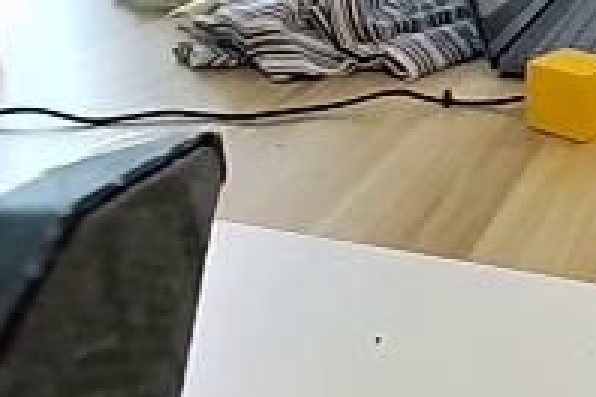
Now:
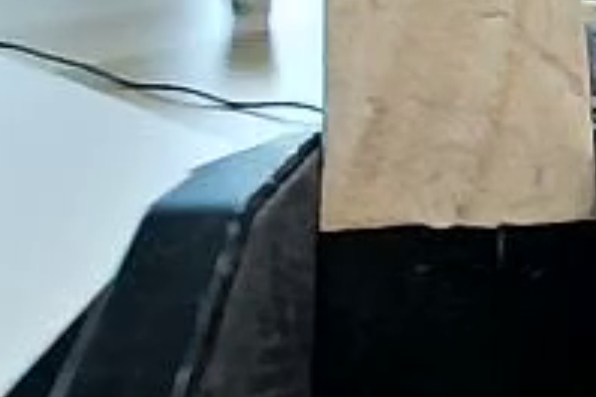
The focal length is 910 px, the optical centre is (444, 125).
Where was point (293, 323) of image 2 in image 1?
on the gripper
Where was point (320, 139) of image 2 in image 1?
moved
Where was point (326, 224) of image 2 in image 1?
moved
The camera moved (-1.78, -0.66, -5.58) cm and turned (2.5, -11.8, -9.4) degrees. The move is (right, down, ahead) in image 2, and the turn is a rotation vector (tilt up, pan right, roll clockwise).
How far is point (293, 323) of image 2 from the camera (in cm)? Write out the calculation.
In image 1: it moves with the camera, so can't triangulate
Depth: about 7.9 cm
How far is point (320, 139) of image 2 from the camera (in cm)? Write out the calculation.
In image 1: it moved, so can't triangulate
Depth: about 9.3 cm
